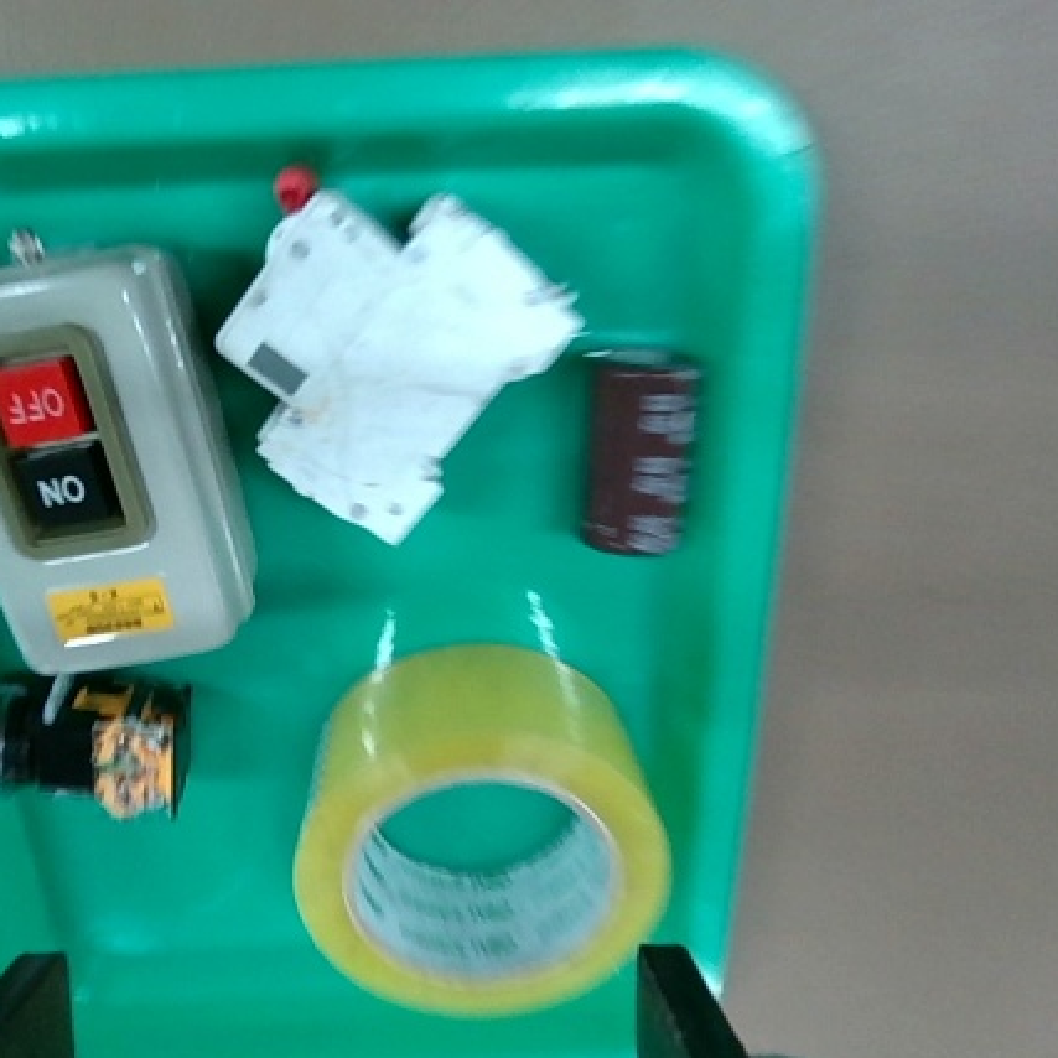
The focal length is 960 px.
The yellow tape roll near x=437, y=940 is approximately 4.1 in in width.
The distance from the camera to the yellow tape roll near x=437, y=940 is 12.4 in.
